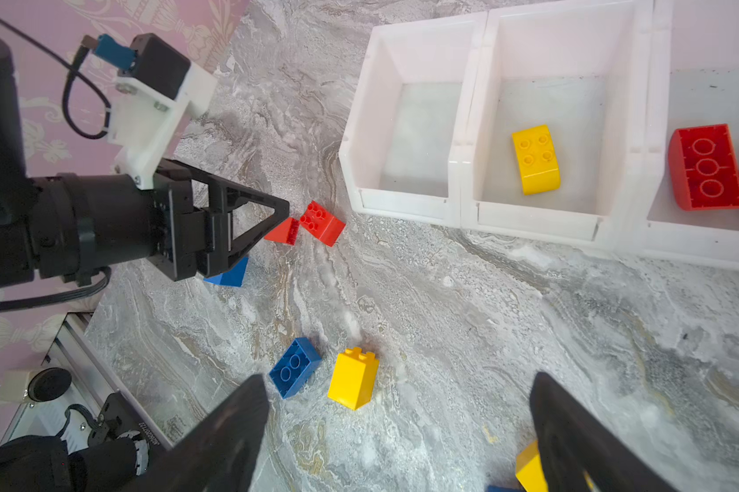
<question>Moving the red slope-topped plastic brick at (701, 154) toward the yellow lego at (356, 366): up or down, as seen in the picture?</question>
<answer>down</answer>
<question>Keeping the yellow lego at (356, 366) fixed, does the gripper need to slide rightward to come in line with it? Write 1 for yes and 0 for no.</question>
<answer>0</answer>
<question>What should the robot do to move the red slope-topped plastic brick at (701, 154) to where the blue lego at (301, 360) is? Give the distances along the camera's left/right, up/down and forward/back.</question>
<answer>left 33.8 cm, then down 18.7 cm, then forward 8.4 cm</answer>
